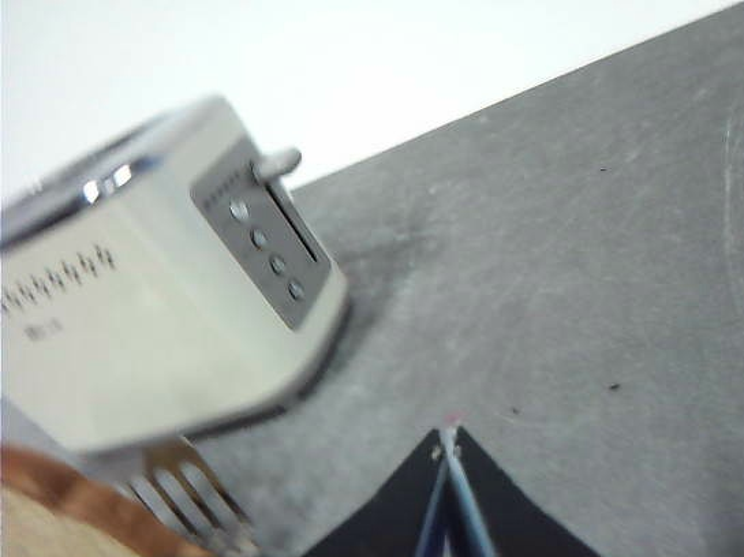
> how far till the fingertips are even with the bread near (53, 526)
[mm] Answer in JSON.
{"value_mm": 105}
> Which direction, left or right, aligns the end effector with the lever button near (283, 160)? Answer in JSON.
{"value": "left"}
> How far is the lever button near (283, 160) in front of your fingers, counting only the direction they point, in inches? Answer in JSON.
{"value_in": 11.8}
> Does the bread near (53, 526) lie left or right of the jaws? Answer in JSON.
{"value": "left"}
